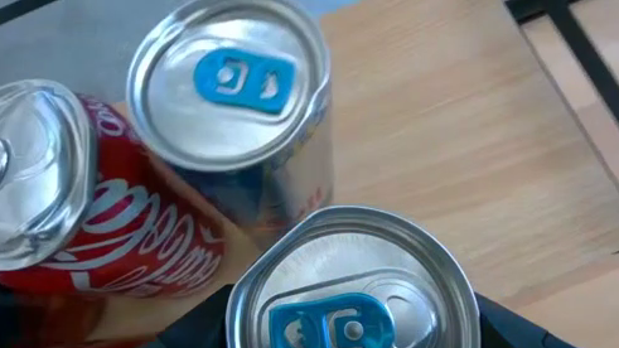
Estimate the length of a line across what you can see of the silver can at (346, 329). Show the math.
Actual size ≈ 4.9 cm
Edges: (227, 329), (478, 329)
Size in the image = 478 - 227 = 251 px
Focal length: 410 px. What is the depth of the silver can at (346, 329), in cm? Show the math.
Depth = focal length · actual size / size in the image = 410 · 4.9 / 251 = 8.0 cm
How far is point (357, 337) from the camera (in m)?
0.08
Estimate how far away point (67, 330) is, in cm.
20.7
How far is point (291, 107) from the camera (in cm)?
10.1
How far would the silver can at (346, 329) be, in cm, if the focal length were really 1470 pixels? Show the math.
Depth = focal length · actual size / size in the image = 1470 · 4.9 / 251 = 28.7 cm
